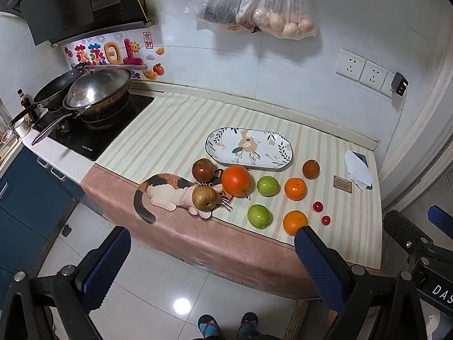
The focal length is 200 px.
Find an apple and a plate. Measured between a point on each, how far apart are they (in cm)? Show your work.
Apple: at (267, 185), depth ≈ 50.5 cm
Plate: at (229, 145), depth ≈ 64.2 cm
Difference across the image ≈ 14.7 cm
Depth difference = 64.2 - 50.5 = 13.7 cm
Straight-line distance = √(difference across the image² + depth difference²) = √(14.7² + 13.7²) = 20.1 cm
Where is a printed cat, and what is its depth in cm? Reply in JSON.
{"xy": [167, 191], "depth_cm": 55.3}
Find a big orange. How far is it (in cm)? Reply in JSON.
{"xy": [294, 220], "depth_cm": 44.0}
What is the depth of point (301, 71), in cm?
56.8
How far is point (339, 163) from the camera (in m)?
0.597
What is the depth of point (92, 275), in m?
0.071
